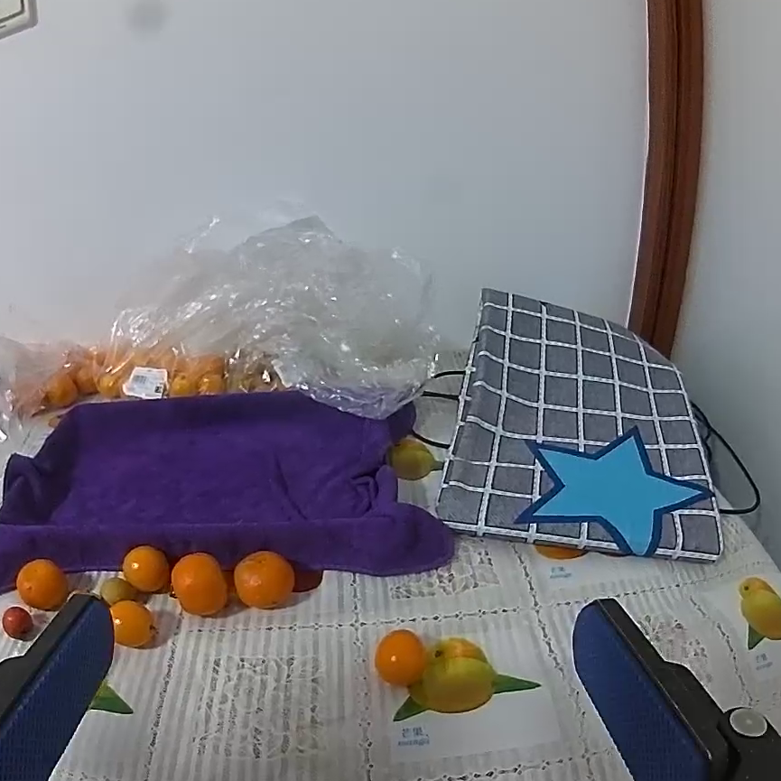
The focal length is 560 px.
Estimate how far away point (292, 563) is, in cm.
40.0
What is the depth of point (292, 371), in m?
0.592
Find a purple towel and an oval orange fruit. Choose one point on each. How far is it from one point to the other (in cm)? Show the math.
Purple towel: pixel (230, 478), depth ≈ 49.4 cm
Oval orange fruit: pixel (199, 588), depth ≈ 35.1 cm
Difference across the image ≈ 6.5 cm
Depth difference = 49.4 - 35.1 = 14.3 cm
Straight-line distance = √(difference across the image² + depth difference²) = √(6.5² + 14.3²) = 15.7 cm
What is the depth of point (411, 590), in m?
0.381
